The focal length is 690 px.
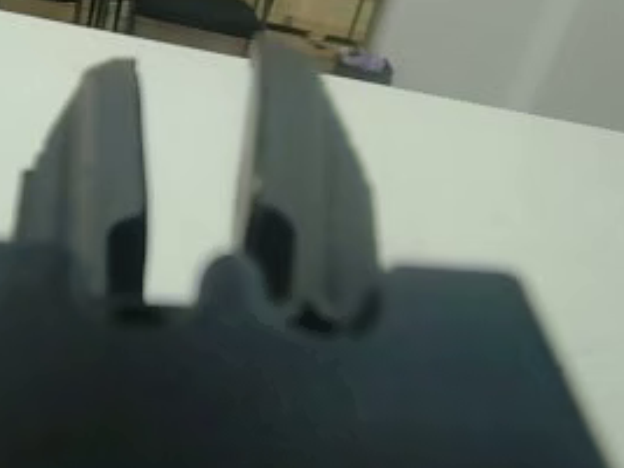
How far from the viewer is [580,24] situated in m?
2.718

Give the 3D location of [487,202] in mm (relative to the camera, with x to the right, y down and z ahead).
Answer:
(113, -23, 487)

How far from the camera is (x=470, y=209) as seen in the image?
18.52 inches

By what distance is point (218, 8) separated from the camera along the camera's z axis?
230.3 cm

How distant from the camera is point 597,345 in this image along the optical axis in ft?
1.200

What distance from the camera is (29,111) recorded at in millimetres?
394

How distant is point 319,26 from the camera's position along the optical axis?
8.983 feet

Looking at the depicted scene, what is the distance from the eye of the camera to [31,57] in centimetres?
47.3

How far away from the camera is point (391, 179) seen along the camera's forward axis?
1.554ft

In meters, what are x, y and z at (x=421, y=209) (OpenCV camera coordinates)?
(0.066, -0.016, 0.446)

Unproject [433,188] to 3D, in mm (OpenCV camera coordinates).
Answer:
(79, -31, 482)

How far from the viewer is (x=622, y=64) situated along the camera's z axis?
278.5cm
